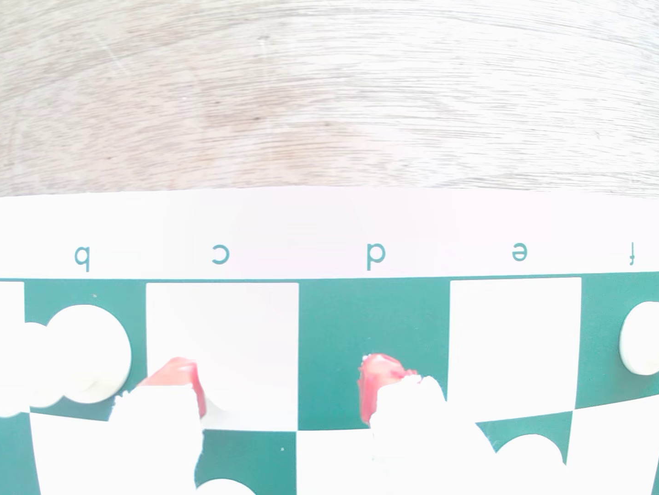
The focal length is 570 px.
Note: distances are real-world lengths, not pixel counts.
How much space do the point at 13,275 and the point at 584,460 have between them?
0.17 meters

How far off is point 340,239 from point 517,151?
5.3 cm

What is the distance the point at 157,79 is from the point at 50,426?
0.328 feet

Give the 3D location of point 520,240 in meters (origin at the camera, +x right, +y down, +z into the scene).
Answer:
(0.049, -0.002, 0.139)

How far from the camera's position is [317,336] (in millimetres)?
135

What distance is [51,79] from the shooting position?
140 mm

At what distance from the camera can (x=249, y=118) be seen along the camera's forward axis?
140 millimetres

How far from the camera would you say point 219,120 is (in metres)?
0.14

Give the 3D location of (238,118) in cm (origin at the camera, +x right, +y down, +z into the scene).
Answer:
(-2.3, -3.3, 14.0)

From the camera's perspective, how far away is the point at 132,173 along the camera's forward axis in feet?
0.45

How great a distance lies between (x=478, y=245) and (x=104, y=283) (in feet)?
0.31

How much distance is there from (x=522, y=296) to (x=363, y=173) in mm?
52

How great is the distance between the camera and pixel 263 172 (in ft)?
0.46

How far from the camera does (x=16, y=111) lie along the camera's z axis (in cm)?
13.9

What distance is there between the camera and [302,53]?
5.60 inches

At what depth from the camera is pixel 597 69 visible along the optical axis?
145mm

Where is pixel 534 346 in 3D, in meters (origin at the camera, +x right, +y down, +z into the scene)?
(0.054, 0.025, 0.137)

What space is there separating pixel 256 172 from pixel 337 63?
37 millimetres
